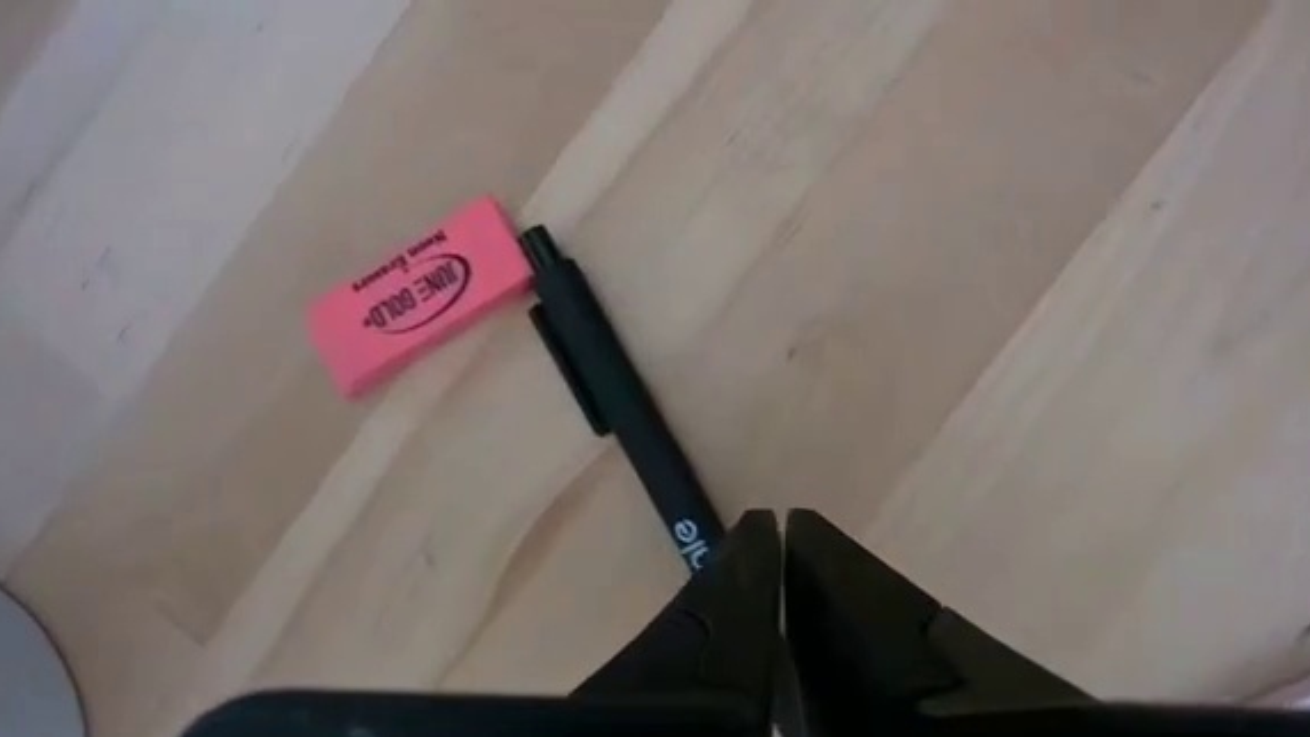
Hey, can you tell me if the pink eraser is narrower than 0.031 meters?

Yes

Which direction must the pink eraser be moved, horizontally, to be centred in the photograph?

Right

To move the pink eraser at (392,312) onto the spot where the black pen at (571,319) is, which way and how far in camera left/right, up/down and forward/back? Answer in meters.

Right: 0.037 meters, down: 0.002 meters and back: 0.003 meters

